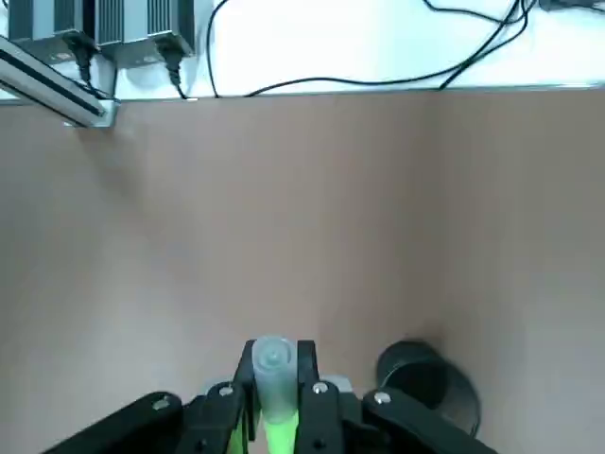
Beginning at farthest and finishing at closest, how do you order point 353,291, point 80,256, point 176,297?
point 80,256, point 176,297, point 353,291

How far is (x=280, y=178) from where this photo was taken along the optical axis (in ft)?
1.530

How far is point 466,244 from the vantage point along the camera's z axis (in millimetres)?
417

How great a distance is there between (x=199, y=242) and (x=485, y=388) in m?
0.374

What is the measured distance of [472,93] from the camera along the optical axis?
1.445 feet

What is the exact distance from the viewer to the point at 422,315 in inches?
16.32

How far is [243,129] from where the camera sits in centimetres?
48.5

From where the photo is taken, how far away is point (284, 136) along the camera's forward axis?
18.64 inches

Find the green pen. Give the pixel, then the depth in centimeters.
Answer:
[279, 409], 13.2 centimeters

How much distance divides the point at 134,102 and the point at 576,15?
57.9cm

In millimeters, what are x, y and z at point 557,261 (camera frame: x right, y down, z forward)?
(278, 36, 398)

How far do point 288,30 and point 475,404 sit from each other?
500 millimetres

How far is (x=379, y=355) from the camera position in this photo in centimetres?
41.6

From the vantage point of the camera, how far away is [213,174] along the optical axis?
1.583ft

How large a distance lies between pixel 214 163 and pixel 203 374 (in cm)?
26.8

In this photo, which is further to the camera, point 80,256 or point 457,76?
point 80,256

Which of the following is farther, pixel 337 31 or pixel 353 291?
pixel 337 31

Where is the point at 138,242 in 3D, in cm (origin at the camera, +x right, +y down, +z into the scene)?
(-22.1, 1.9, 48.7)
